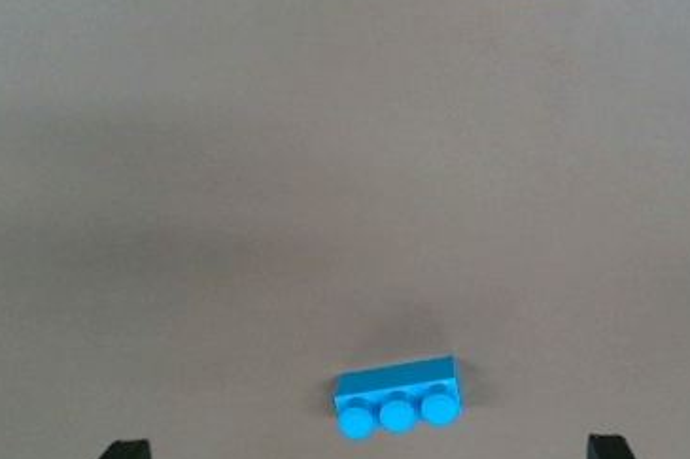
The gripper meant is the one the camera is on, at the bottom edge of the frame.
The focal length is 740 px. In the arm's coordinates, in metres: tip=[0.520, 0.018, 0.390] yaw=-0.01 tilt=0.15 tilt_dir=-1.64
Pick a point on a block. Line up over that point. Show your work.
Block: pixel (390, 397)
Where the gripper would land: (410, 132)
Gap right in the picture: about -0.019 m
Gap up in the picture: about -0.197 m
Picture right, in the arm's axes = (cos(yaw), sin(yaw)) = (cos(-0.01), sin(-0.01)) = (1.000, -0.010)
Picture up, in the arm's axes = (-sin(yaw), cos(yaw)) = (0.010, 1.000)
Move = gap right * picture right + gap up * picture up = -0.019 * (1.000, -0.010) + (-0.197) * (0.010, 1.000) = (-0.021, -0.197) m
New position = tip + move = (0.520, 0.018) + (-0.021, -0.197) = (0.499, -0.179) m
Distance to move = sqrt((-0.021)^2 + (-0.197)^2) = 0.198 m
Lined up before moving (within 0.02 m)? 0.198 >= 0.02, so no
